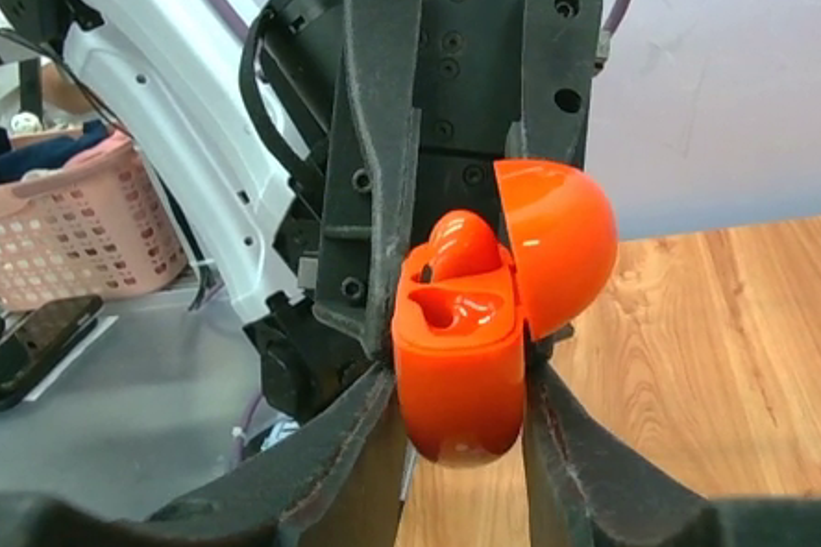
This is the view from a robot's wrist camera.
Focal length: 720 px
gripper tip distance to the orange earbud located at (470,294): 0.04 m.
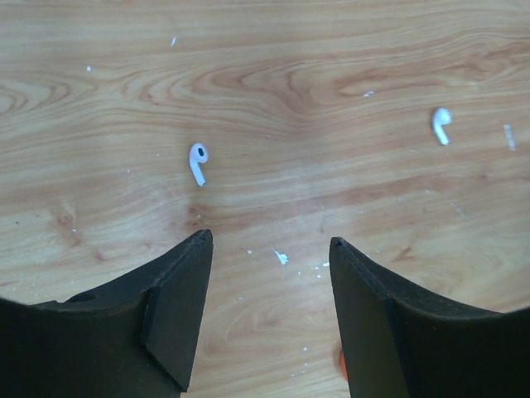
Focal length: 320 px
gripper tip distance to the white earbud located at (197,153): 0.13 m.
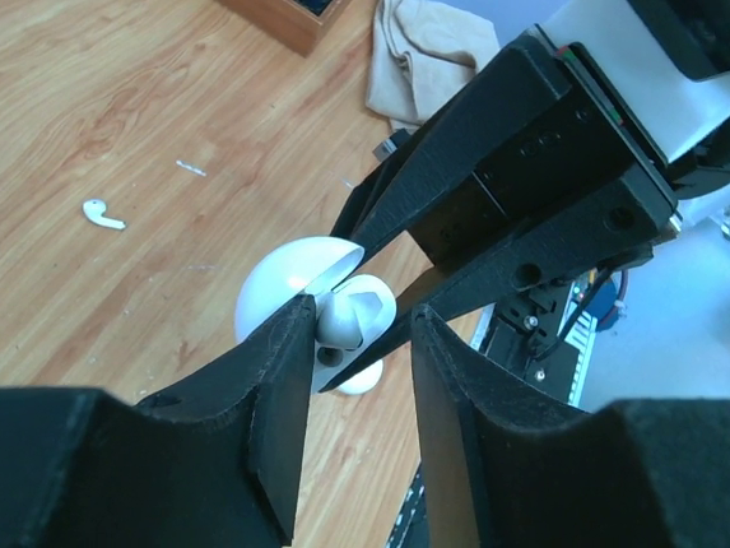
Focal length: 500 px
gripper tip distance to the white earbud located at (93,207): 0.31 m.
